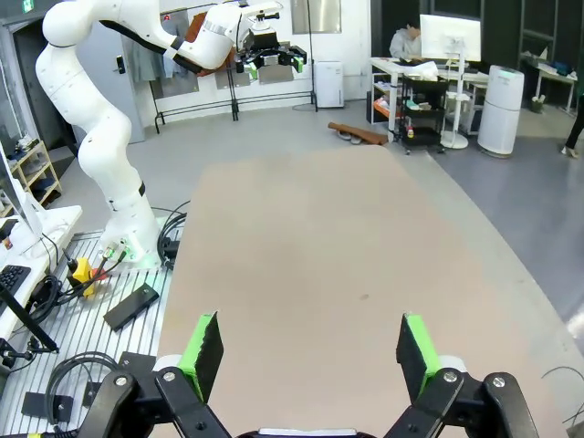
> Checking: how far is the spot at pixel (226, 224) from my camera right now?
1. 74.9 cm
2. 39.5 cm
1. 74.9 cm
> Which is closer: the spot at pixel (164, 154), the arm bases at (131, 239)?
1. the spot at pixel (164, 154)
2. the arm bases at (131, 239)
2. the arm bases at (131, 239)
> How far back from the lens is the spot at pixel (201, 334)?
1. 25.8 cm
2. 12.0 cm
2. 12.0 cm
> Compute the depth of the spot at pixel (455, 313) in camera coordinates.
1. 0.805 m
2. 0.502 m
2. 0.502 m
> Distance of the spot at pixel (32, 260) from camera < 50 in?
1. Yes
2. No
1. Yes
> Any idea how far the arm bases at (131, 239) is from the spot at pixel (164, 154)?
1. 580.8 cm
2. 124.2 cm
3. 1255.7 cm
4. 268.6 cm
4. 268.6 cm
